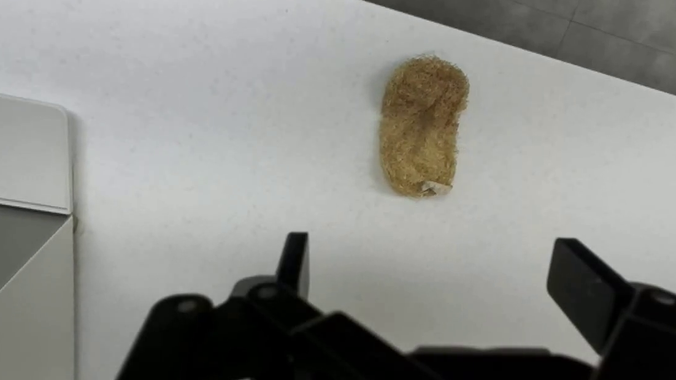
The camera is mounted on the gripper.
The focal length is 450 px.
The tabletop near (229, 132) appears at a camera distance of 16.2 inches.
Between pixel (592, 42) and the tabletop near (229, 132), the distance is 49.4 inches.
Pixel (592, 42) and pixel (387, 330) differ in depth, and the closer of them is pixel (387, 330).
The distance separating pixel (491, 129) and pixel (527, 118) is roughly 1.4 inches.
